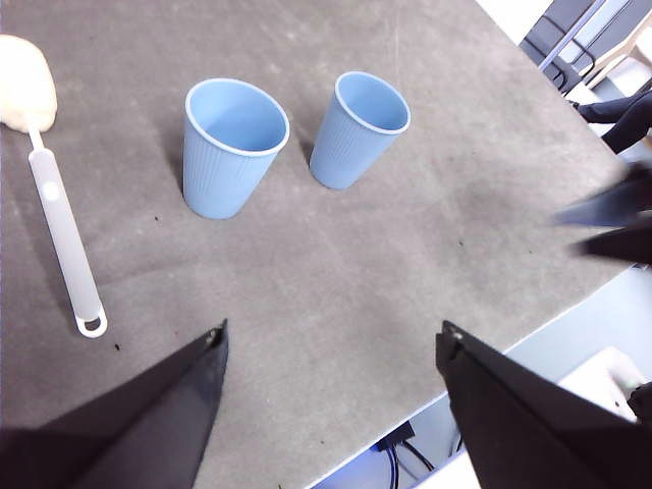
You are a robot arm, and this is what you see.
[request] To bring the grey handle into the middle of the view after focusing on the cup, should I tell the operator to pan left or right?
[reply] Left.
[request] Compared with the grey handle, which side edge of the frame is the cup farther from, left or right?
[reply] Left.
